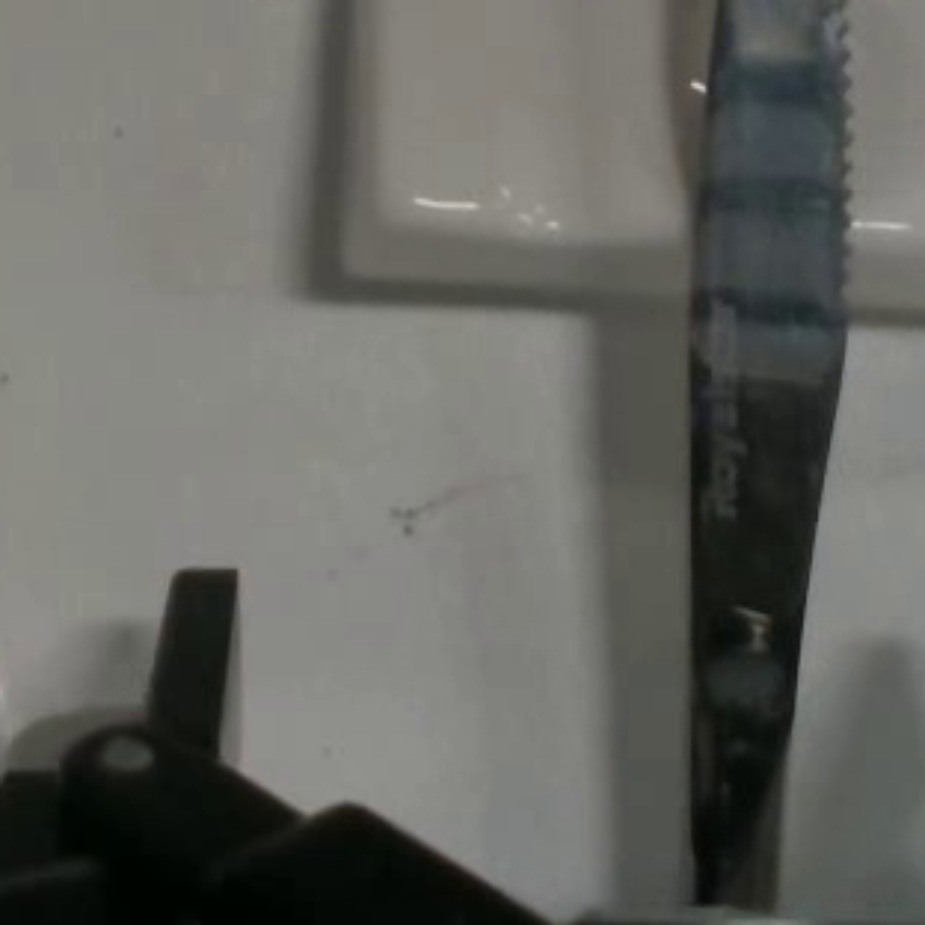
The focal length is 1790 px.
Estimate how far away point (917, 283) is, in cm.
20.8
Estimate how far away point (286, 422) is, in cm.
21.0
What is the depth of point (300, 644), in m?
0.204
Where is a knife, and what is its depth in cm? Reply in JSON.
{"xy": [769, 481], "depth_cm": 20.3}
